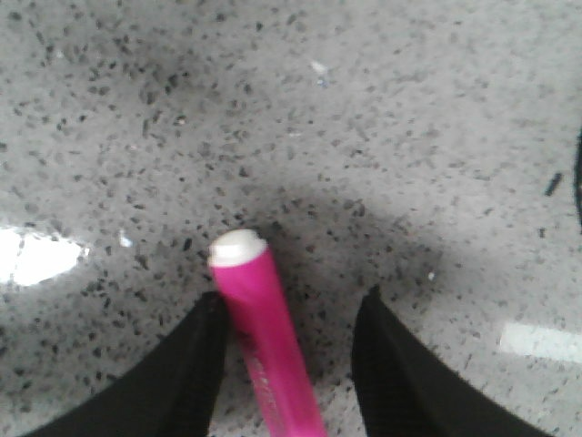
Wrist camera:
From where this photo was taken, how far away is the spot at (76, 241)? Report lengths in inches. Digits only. 4.6
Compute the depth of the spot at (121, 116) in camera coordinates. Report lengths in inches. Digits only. 4.6
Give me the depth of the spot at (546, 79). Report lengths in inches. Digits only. 5.9
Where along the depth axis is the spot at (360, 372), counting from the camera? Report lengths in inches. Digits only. 4.1
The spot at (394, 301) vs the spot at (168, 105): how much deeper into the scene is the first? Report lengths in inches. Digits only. 1.0
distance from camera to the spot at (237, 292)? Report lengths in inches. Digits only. 4.5
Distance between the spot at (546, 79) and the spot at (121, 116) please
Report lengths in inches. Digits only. 5.3
